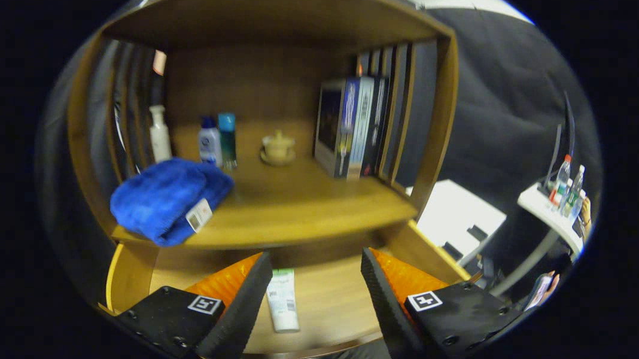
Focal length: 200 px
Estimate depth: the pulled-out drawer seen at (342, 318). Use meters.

0.245 m

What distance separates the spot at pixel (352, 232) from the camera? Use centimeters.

30.1 cm

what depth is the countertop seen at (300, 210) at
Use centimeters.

33.6 cm

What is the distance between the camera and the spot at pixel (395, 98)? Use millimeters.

386 mm

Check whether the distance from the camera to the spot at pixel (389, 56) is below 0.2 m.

No

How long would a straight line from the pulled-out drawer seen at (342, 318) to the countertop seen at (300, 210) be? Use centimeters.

23.4 cm

